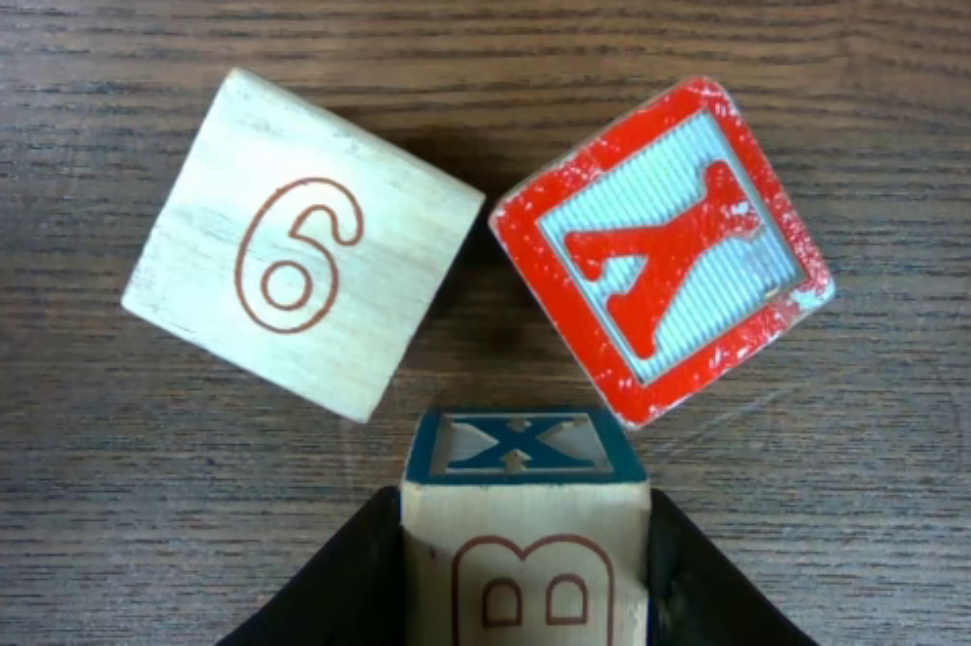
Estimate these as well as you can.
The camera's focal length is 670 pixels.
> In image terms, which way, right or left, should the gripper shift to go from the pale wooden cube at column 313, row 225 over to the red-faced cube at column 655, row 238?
right
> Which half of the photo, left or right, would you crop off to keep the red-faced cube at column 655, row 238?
left
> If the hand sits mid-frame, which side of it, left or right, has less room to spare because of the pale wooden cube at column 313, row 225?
left
